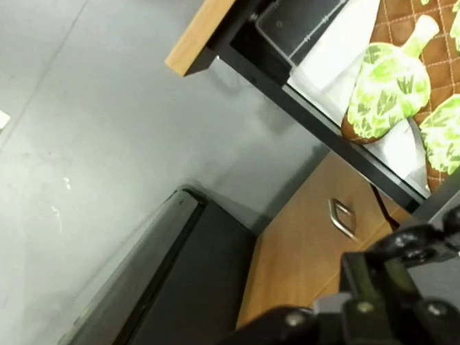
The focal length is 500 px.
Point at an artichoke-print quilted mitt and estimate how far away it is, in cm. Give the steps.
Location: (392, 86)
Edges: (360, 68), (429, 91)
Size in the image = sqrt((429 - 360)^2 + (91 - 68)^2) = 73 px
Real size: about 6.4 cm
Distance = focal length * real size / size in the image = 500 * 6.4 / 73 = 43.8 cm
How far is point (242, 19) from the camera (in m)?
0.426
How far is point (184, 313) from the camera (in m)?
0.832
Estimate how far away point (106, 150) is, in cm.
127.8
